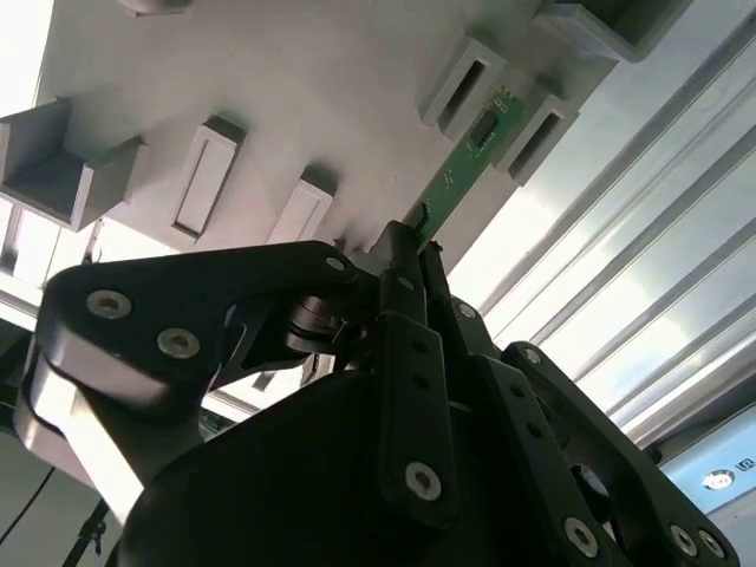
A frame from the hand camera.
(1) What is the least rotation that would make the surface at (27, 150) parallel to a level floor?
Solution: 86 degrees
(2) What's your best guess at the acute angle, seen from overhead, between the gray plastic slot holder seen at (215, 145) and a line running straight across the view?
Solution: 60 degrees
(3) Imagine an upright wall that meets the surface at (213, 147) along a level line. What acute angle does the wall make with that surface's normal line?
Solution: 9 degrees
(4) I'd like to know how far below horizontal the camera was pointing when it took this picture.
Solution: 58 degrees
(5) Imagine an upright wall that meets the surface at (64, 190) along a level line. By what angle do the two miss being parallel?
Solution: 11 degrees
